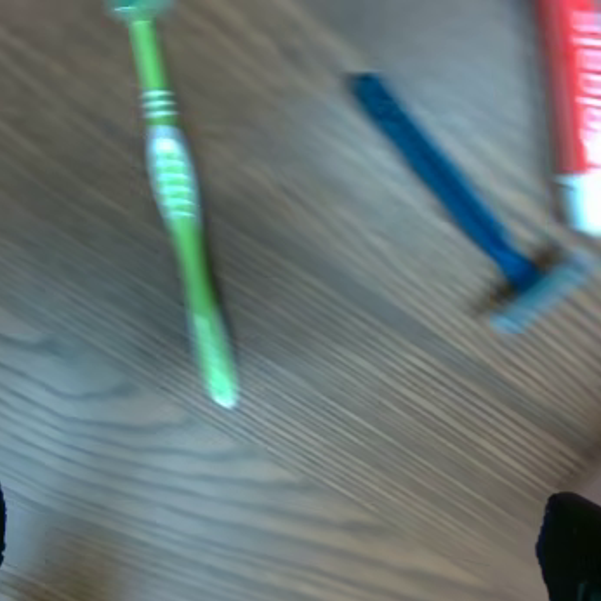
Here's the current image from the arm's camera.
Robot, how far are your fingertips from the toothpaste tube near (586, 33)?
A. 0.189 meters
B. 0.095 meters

A.

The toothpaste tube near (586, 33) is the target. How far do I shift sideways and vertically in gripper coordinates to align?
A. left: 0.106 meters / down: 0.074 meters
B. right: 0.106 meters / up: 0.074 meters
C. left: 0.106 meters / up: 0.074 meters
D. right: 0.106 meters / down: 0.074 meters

B.

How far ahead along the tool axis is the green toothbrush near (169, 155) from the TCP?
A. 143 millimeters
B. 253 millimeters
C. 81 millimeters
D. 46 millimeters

A.

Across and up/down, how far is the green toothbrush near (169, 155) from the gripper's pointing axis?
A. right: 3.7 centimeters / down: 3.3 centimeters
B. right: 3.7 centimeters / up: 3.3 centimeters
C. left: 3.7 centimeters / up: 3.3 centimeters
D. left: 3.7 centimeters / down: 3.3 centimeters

C.

